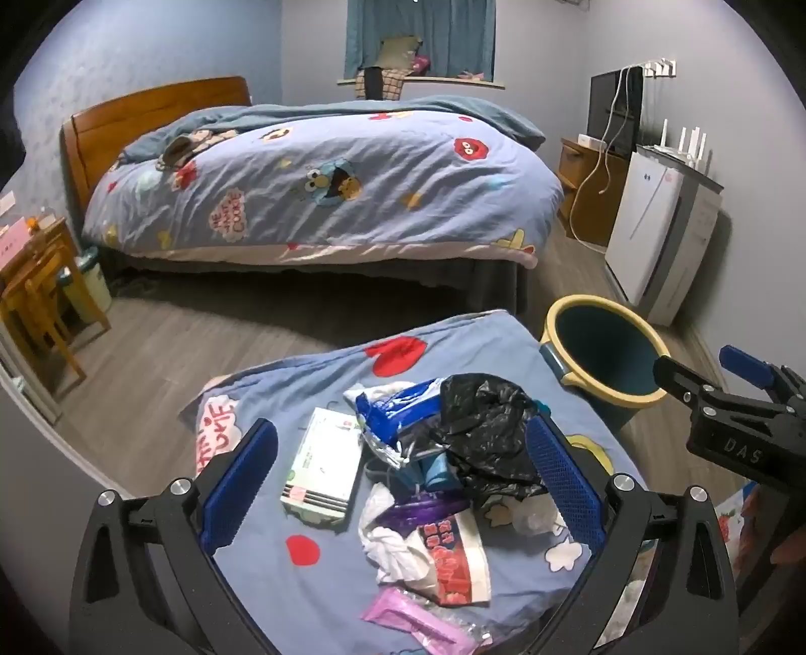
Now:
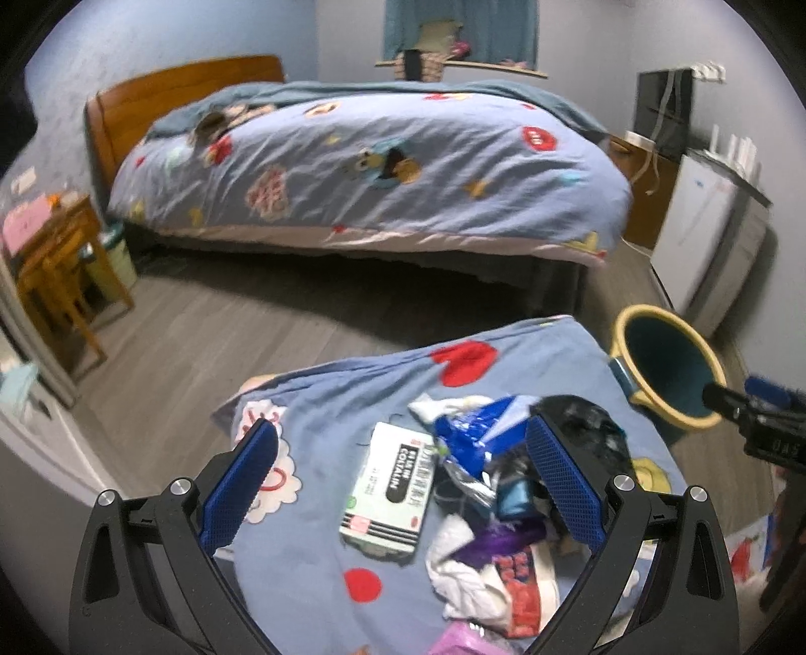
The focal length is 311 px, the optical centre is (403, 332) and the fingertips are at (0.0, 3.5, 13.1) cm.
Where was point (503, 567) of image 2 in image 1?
[428, 533]
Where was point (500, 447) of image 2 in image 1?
[413, 419]
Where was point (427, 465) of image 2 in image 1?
[357, 443]
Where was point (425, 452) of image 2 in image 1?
[355, 431]
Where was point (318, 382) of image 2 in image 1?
[266, 377]
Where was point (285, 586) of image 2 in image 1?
[237, 556]
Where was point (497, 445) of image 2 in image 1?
[408, 417]
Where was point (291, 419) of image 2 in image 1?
[243, 409]
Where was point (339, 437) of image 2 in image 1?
[283, 423]
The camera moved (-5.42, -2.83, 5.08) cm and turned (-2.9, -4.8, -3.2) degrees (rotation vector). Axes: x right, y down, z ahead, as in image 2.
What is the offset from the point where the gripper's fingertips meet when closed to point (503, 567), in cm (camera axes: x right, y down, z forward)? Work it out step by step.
Match in image 1: (428, 533)
Lens distortion: too large to triangulate
Depth ≈ 20.6 cm
Right of the camera ≈ 8.8 cm
Down from the camera ≈ 20.7 cm
Offset = (right, down, depth) - fingertips = (8.8, 20.7, 20.6) - (0.0, 3.5, 13.1) = (8.8, 17.2, 7.5) cm
Would the fingertips close on that exact spot? no
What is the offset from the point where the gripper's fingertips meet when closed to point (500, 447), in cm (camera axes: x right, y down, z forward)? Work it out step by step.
Match in image 1: (413, 419)
Lens distortion: too large to triangulate
Depth ≈ 24.1 cm
Right of the camera ≈ 8.2 cm
Down from the camera ≈ 9.7 cm
Offset = (right, down, depth) - fingertips = (8.2, 9.7, 24.1) - (0.0, 3.5, 13.1) = (8.2, 6.2, 11.0) cm
Would the fingertips close on that exact spot? no
